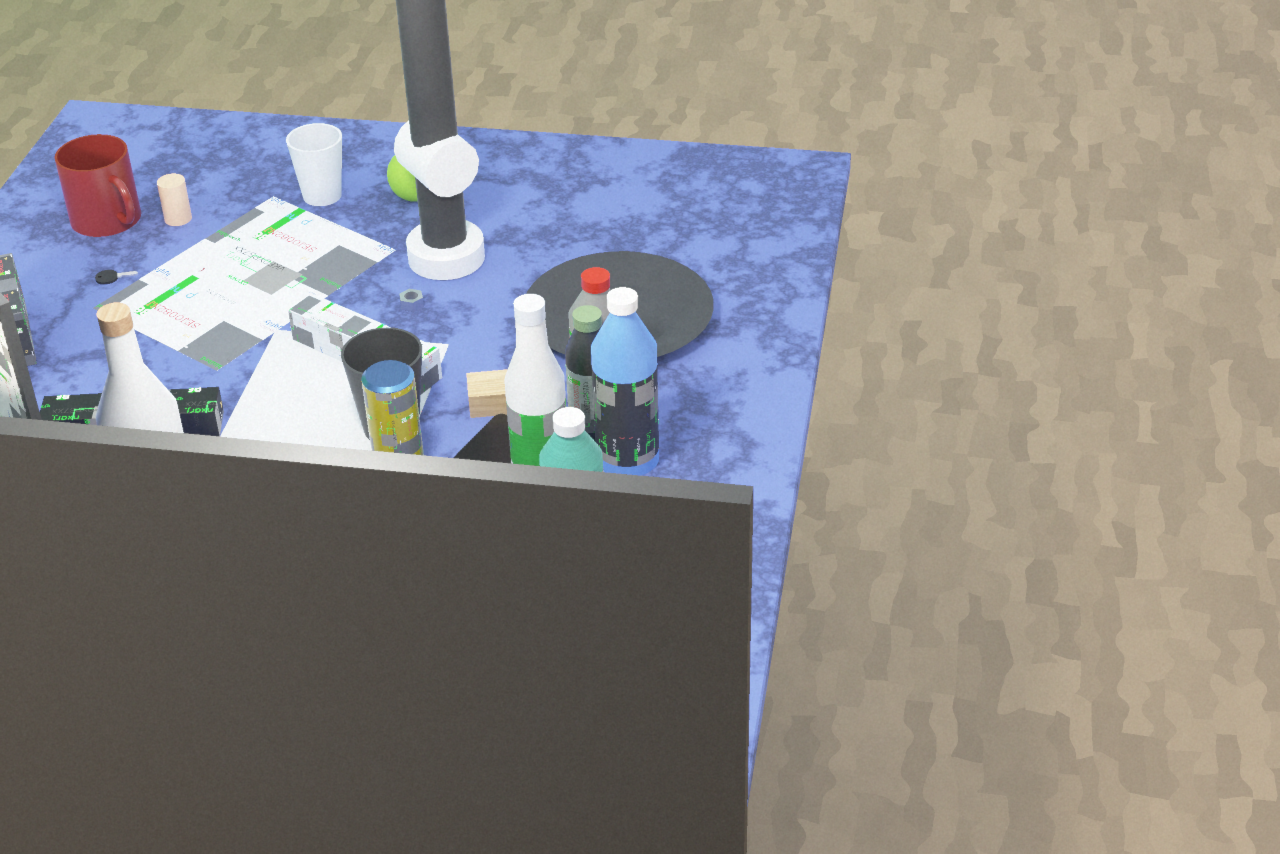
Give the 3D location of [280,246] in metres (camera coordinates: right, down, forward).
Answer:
(-0.439, -0.221, 2.413)

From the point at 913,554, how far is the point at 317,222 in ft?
3.549

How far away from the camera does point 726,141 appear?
3.956 metres

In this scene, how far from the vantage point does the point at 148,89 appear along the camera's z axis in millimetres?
4173

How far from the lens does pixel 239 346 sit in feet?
7.398

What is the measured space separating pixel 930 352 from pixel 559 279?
4.040 ft

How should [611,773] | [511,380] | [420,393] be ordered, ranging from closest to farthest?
[611,773], [511,380], [420,393]

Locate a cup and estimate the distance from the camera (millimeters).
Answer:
[317,162], 2433 millimeters

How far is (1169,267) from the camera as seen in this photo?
358.0cm

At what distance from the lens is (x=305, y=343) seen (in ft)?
7.383

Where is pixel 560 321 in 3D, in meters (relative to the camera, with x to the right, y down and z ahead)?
(-0.091, -0.121, 2.270)

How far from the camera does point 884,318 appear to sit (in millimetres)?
3477

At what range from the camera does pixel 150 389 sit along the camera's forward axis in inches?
72.30

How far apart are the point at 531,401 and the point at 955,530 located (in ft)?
4.126

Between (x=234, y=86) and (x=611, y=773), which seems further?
(x=234, y=86)

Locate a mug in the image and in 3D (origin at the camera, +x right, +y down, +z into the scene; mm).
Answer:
(98,185), at (-657, -293, 2395)

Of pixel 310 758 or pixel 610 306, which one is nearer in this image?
pixel 310 758

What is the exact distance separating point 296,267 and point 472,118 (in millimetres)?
1731

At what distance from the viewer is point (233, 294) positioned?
91.96 inches
